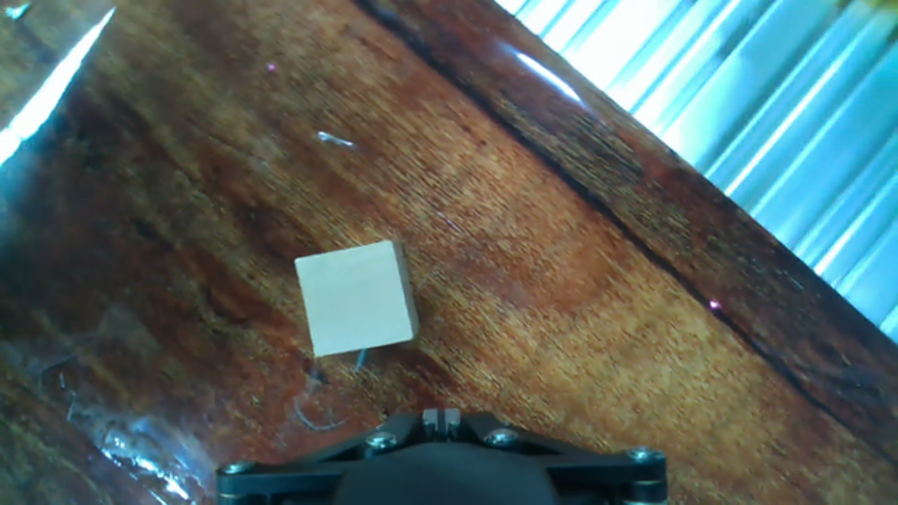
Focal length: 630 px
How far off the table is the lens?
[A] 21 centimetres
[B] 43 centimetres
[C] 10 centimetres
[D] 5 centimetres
[B]
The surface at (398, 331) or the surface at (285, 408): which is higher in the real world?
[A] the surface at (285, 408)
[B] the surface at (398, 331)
[B]
